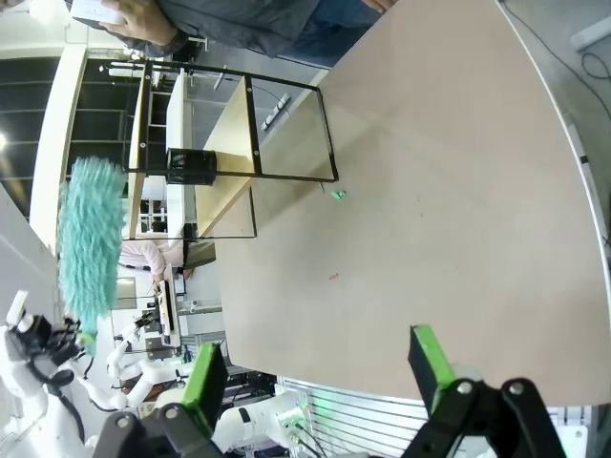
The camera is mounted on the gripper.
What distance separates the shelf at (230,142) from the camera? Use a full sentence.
By my estimate, the shelf at (230,142) is 25 in from the camera.
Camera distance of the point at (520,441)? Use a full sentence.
The image puts the point at (520,441) at a depth of 3 in.
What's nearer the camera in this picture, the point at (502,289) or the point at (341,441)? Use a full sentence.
For the point at (502,289) versus the point at (341,441), closer to the camera is the point at (502,289).
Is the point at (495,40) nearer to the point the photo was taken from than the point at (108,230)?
Yep.
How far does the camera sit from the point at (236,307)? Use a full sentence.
The depth of the point at (236,307) is 44 in.
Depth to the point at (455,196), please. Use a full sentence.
The distance from the camera to the point at (455,196) is 16 in.
